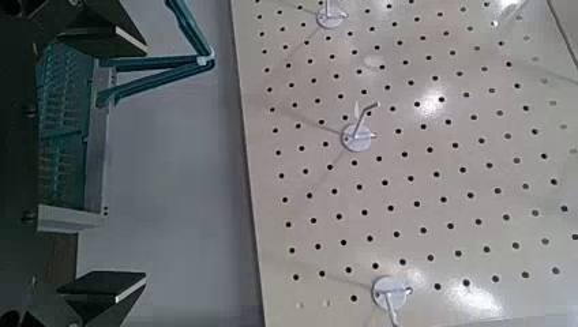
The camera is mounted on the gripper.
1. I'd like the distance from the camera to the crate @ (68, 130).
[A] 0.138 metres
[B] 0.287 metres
B
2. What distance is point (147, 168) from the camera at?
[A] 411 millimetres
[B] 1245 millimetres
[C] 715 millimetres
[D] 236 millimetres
A
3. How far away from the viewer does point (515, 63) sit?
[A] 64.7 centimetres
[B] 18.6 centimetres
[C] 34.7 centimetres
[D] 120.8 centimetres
C
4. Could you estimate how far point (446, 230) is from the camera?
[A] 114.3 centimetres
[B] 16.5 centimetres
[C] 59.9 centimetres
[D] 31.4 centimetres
D
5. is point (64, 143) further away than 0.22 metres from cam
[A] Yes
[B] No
A
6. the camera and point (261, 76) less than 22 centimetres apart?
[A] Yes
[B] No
B
